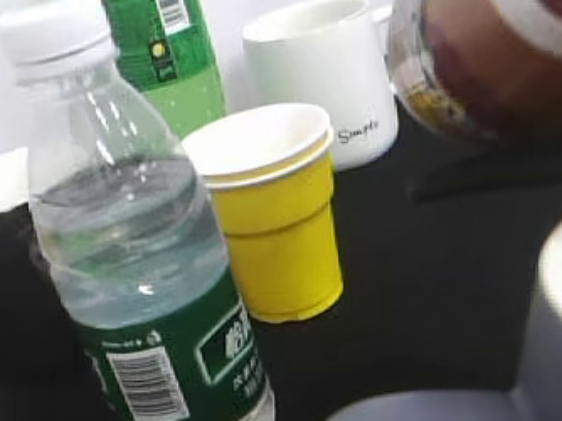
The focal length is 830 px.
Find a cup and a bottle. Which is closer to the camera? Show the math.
Cup: pixel (312, 51), depth ≈ 49.0 cm
Bottle: pixel (133, 245), depth ≈ 25.6 cm
Depths: 25.6 < 49.0
Closer: bottle
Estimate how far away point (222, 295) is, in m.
0.279
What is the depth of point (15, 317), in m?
0.373
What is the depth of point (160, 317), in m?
0.266
